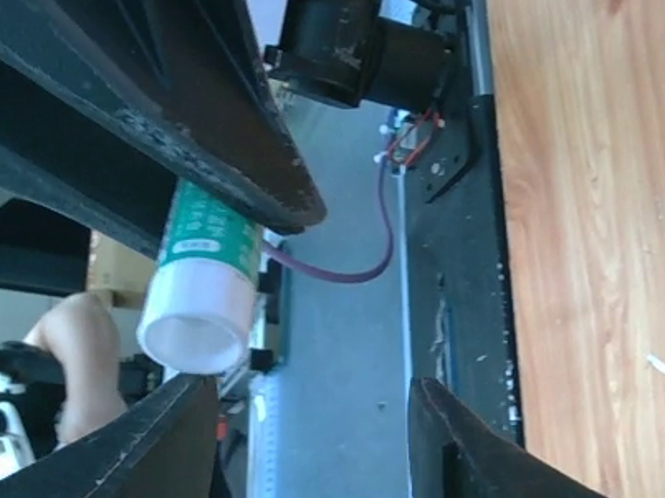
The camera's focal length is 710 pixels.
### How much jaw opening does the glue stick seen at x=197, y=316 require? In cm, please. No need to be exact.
2cm

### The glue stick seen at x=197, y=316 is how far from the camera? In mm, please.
122mm

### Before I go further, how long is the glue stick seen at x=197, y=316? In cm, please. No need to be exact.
3cm

